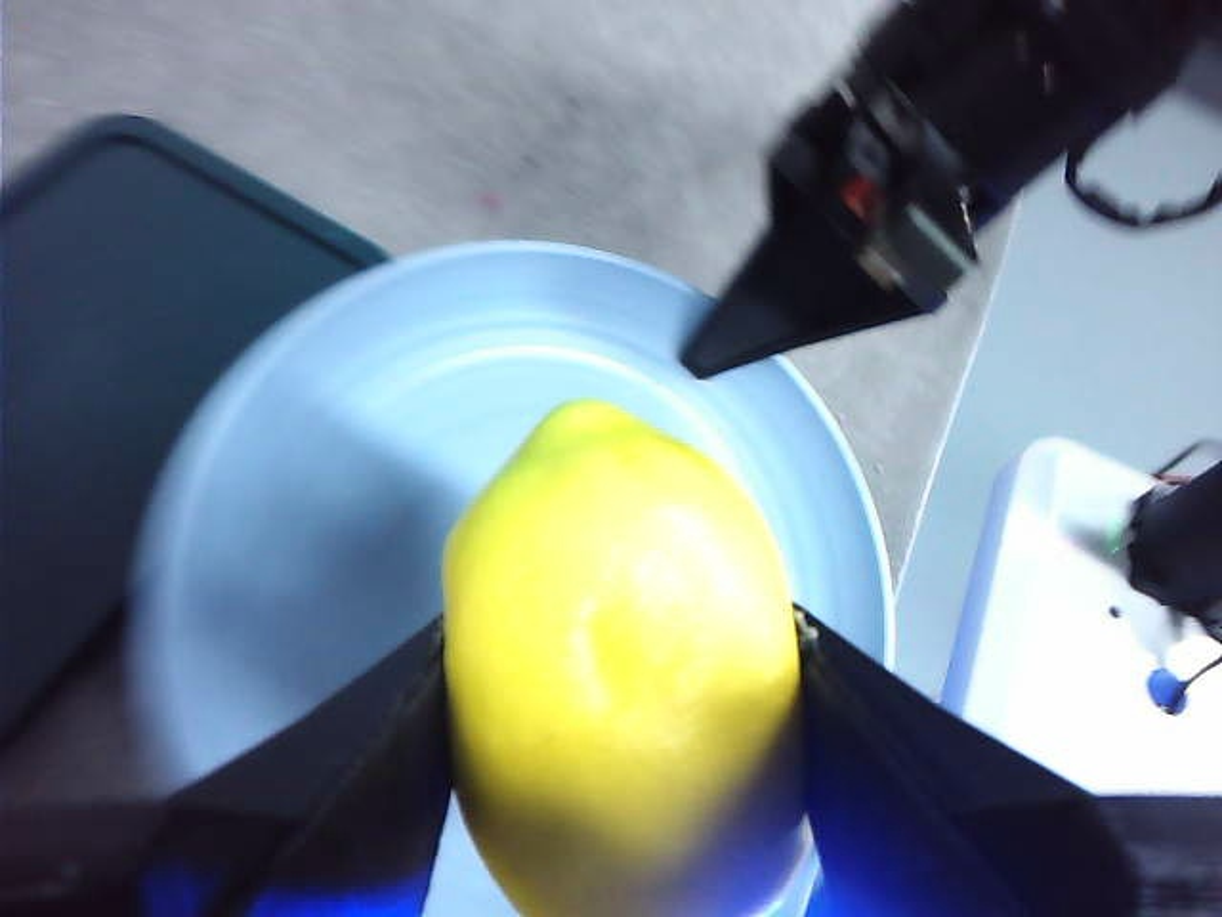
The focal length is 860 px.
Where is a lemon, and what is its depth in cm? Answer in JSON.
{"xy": [621, 650], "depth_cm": 10.8}
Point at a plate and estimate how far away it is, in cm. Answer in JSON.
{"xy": [316, 486], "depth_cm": 25.1}
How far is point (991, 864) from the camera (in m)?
0.087
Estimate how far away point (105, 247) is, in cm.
37.3
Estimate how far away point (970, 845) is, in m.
0.087
